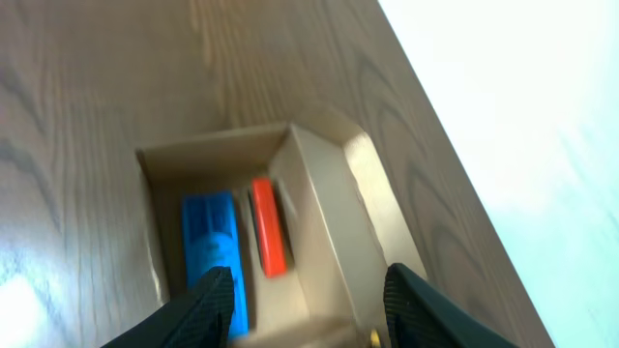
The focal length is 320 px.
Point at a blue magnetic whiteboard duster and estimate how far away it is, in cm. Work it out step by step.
Position in the image: (209, 217)
Edges: (187, 270), (240, 263)
Size in pixels = sqrt((240 - 187)^2 + (270 - 263)^2) = 53 px
Physical size ≈ 5.0 cm
Depth = focal length * physical size / size in pixels = 320 * 5.0 / 53 = 30.2 cm
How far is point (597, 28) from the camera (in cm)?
33.3
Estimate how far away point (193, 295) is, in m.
0.072
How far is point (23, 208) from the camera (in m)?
0.292
